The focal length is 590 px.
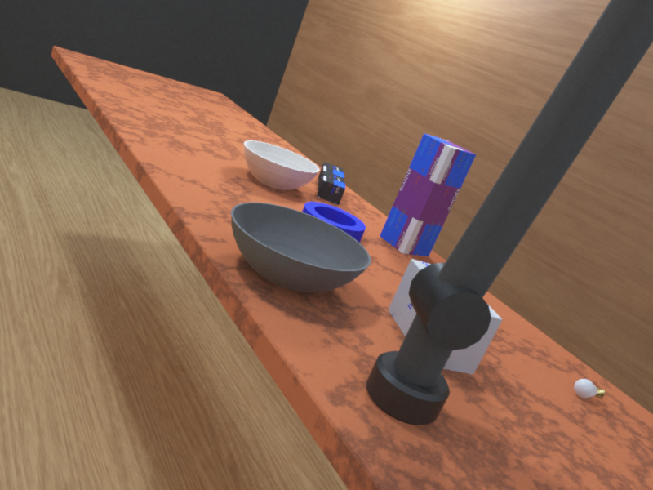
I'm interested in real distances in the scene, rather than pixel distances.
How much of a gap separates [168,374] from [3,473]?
0.50 m

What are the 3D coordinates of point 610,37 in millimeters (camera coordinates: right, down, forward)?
(216, -157, 445)

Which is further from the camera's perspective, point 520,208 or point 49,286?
point 49,286

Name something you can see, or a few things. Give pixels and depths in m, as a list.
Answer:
- bowl (298, 244): 0.805 m
- bulb (588, 389): 0.723 m
- box (426, 195): 0.984 m

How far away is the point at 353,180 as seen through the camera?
1.63m

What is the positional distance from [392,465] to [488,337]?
0.24 metres

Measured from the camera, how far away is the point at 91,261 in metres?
1.95

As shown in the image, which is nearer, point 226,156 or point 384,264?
point 384,264

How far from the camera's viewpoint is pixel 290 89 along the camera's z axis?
194.4 cm

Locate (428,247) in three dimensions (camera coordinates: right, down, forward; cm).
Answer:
(18.3, 0.4, 104.6)

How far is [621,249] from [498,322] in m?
0.49

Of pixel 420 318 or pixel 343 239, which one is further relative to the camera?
pixel 343 239

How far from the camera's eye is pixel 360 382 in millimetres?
574

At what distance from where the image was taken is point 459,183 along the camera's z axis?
100.8cm

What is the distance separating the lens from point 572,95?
1.506 feet

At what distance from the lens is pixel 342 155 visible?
1.68 m

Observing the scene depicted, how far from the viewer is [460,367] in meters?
0.67

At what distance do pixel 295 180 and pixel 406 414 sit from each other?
0.61m
